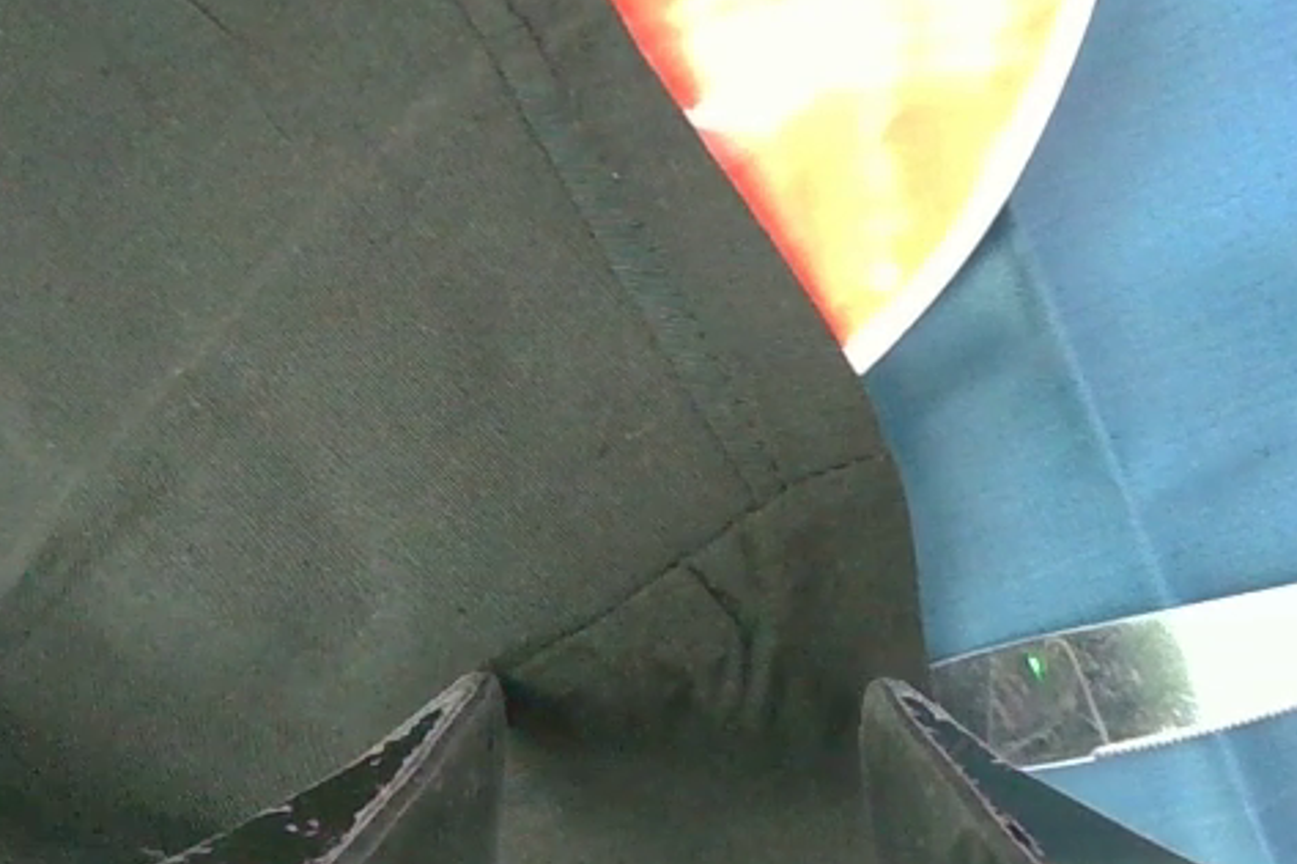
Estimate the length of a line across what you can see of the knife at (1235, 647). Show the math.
Physical span: about 1.9 cm
Edge pixels: (1225, 599), (1251, 720)
Apparent span = sqrt((1251 - 1225)^2 + (720 - 599)^2) = 124 px
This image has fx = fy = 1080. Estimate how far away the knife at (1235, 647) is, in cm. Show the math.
Distance from the camera = focal length * physical span / apparent span = 1080 * 1.9 / 124 = 16.5 cm
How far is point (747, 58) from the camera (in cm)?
14.4
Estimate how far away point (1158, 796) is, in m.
0.163
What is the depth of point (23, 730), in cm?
15.4
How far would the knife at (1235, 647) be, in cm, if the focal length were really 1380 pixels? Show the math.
Distance from the camera = focal length * physical span / apparent span = 1380 * 1.9 / 124 = 21.1 cm
